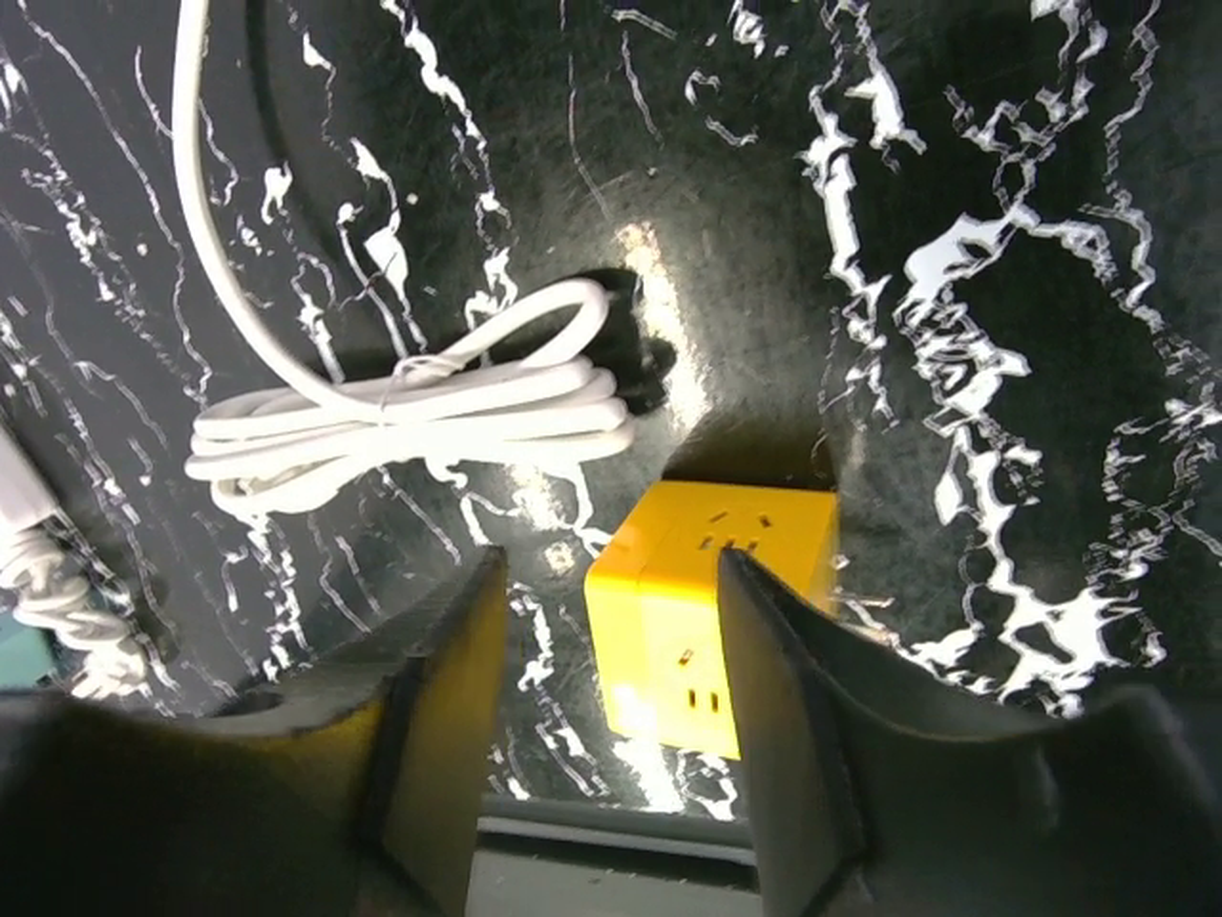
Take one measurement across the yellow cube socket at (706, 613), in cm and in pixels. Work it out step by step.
True size ≈ 7.7 cm
Edge pixels: (696, 749), (717, 486)
Apparent size = √((717 − 696)² + (749 − 486)²) = 264 px
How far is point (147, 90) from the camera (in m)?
0.258
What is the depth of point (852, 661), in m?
0.089
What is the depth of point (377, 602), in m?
0.338
